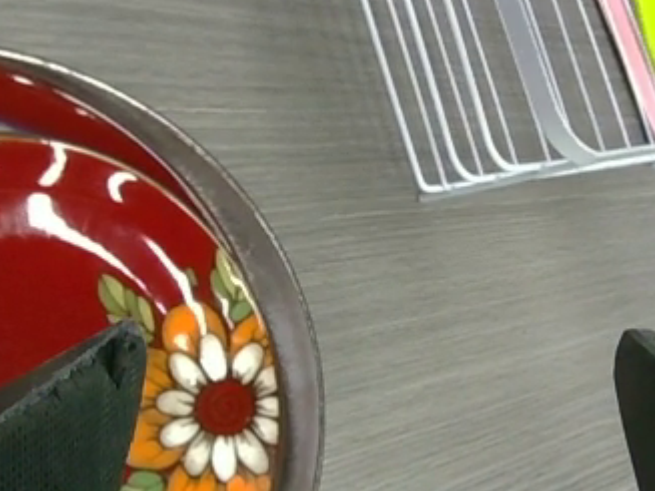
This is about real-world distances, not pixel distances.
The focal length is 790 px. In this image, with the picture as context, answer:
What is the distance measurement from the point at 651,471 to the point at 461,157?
1.014 ft

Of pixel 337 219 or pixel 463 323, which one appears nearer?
pixel 337 219

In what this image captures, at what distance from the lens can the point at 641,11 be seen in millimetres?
220

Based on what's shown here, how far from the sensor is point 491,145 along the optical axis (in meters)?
0.421

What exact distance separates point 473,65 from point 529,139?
55 mm

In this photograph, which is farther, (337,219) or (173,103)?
(337,219)

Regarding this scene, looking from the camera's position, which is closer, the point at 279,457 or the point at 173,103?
the point at 279,457

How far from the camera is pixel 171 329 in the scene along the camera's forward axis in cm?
26.4

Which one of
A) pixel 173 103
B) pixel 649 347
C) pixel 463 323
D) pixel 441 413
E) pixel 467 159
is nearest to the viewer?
pixel 649 347

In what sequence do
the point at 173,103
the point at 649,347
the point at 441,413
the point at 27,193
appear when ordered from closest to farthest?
the point at 649,347 → the point at 27,193 → the point at 173,103 → the point at 441,413

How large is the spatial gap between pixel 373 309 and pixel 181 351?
0.379 feet

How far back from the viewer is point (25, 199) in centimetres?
24.1

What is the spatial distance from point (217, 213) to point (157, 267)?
0.031 m

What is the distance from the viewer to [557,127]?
0.936 feet

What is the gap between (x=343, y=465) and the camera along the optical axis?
32.3 centimetres

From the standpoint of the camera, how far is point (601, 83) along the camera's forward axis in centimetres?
52.4

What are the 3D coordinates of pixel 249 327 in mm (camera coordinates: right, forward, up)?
(-26, 275, -28)

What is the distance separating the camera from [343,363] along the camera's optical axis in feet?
1.110

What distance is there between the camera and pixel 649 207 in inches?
20.24

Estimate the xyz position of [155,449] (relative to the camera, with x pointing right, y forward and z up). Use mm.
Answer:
(-53, 249, -63)

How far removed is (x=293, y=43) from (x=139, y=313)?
0.173 metres

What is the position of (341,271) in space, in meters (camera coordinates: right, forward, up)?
(0.007, 0.352, -0.012)

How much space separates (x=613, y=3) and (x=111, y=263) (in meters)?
0.449
